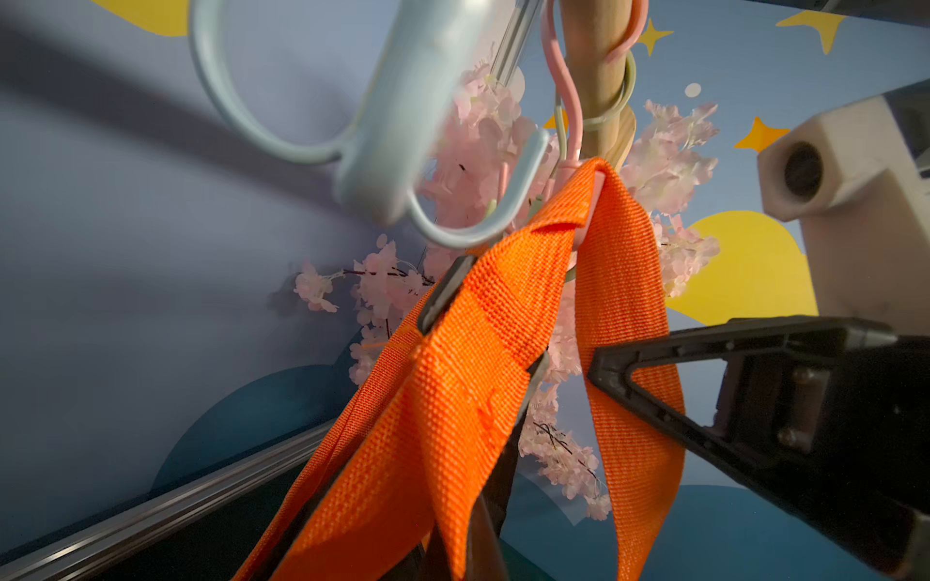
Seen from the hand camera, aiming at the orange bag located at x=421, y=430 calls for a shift up.
